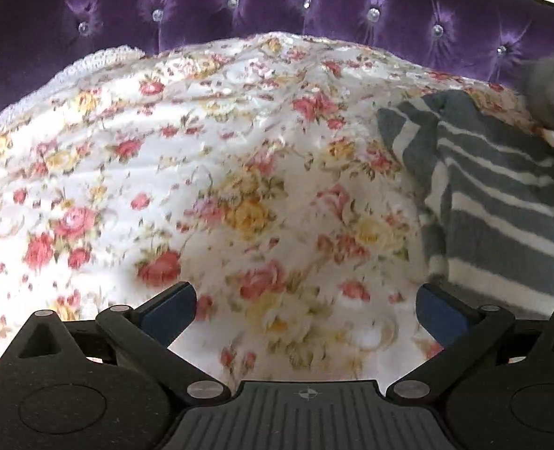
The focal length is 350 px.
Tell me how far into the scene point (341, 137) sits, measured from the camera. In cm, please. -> 26.1 centimetres
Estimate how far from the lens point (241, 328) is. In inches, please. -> 5.7 inches
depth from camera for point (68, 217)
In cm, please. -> 20.0 centimetres
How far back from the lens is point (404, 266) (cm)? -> 18.6 centimetres
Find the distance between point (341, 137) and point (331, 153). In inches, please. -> 1.0 inches
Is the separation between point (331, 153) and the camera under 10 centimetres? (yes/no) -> no
